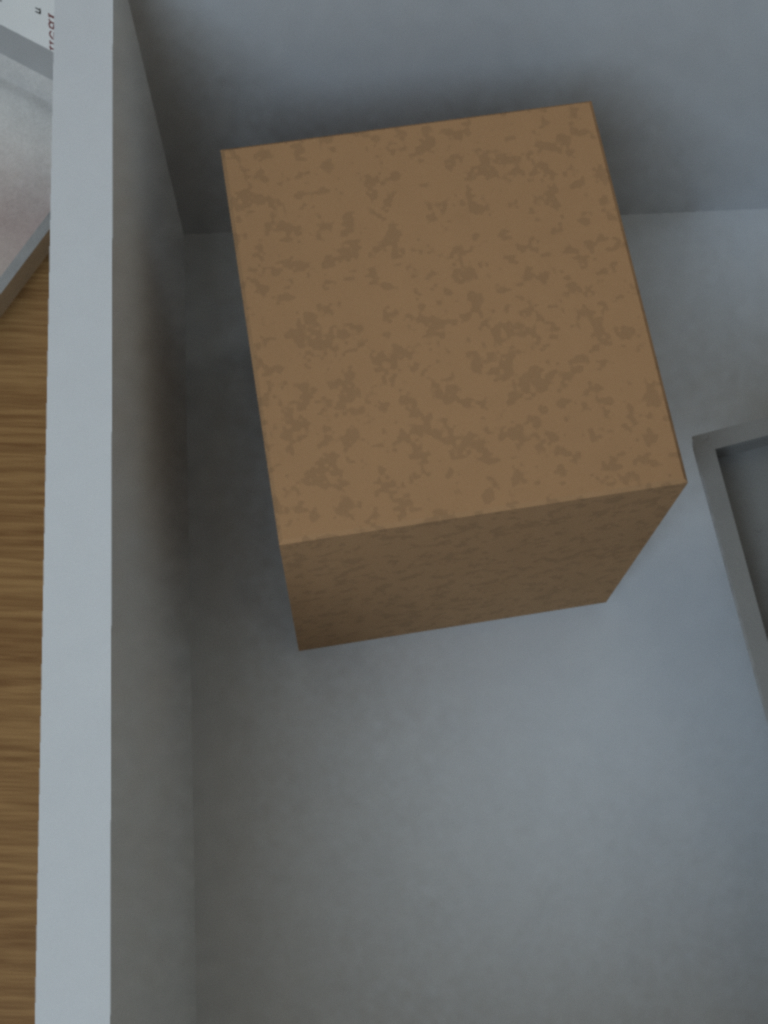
Please tell me the depth of the box near (449, 371) as seen from the camera. 10.6 in, roughly.
What's the range from the camera to the spot at (95, 249)? Maybe 9.8 in.
From the camera, how far is the spot at (554, 601)? Its depth is about 13.4 in.
